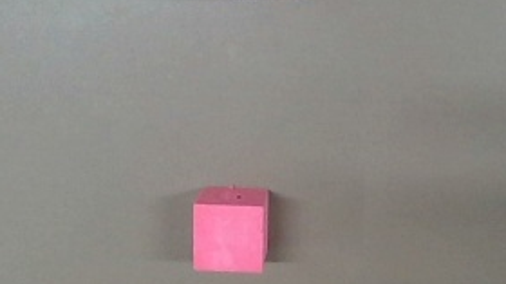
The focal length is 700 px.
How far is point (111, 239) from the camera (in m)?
0.659
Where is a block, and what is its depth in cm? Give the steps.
Pixel: (232, 214)
Opposite edges: (194, 229), (266, 229)
Size in pixels = 266 - 194 = 72 px
Real size ~ 6.1 cm
Depth = focal length * real size / size in pixels = 700 * 6.1 / 72 = 59.3 cm
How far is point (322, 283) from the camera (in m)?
0.658
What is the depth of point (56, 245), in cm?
66.1
